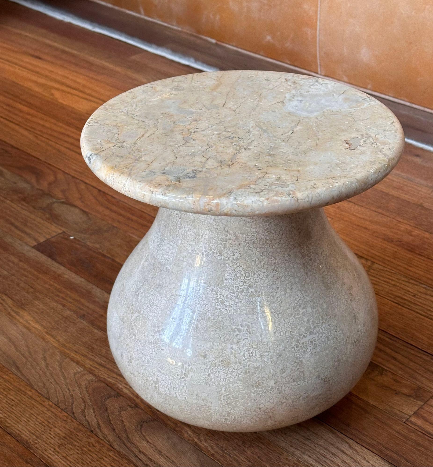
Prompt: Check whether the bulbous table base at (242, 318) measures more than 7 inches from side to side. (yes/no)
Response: Yes

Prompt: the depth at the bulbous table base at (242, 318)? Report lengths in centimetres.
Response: The bulbous table base at (242, 318) lies at roughly 133.0 centimetres from the camera.

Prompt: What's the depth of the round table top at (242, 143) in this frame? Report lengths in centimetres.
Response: Relative to the camera, the round table top at (242, 143) sits at a depth of 132.4 centimetres.

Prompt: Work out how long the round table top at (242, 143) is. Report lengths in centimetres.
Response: The actual length of the round table top at (242, 143) is close to 43.1 centimetres.

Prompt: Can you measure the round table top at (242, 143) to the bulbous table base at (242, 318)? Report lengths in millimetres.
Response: Between the round table top at (242, 143) and the bulbous table base at (242, 318), the distance is 237 millimetres.

